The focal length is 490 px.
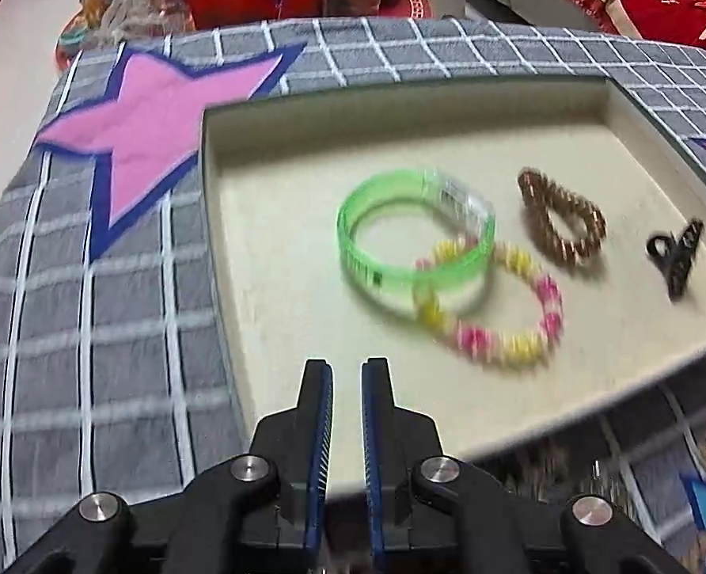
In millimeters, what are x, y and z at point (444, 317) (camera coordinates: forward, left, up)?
(209, -40, -14)

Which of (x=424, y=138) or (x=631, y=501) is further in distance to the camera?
(x=424, y=138)

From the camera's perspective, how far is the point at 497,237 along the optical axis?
0.806 ft

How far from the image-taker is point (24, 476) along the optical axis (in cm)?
16.1

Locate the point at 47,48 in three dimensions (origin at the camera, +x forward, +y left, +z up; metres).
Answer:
(1.479, 1.213, 0.914)

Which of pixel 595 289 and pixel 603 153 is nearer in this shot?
pixel 595 289

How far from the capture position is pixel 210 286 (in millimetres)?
223

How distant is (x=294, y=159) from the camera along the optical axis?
0.895ft

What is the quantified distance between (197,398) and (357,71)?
0.27 meters

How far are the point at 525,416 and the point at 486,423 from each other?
1.8cm

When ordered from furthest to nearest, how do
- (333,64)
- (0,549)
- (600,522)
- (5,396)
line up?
(333,64), (5,396), (0,549), (600,522)

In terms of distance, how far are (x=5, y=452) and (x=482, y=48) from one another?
445mm

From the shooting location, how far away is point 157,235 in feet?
0.78

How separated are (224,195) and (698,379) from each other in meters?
0.27

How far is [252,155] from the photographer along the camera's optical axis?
26.9 cm

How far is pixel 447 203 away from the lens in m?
0.25

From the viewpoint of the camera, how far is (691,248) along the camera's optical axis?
0.22 metres
